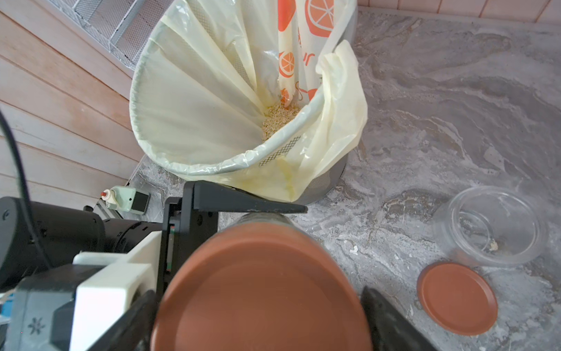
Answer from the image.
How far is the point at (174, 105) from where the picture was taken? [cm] about 31.3 cm
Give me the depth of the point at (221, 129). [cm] about 37.7 cm
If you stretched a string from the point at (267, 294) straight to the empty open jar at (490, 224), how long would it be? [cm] about 41.1 cm
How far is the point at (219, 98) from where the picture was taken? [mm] about 372 mm
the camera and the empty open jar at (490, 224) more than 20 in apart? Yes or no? no
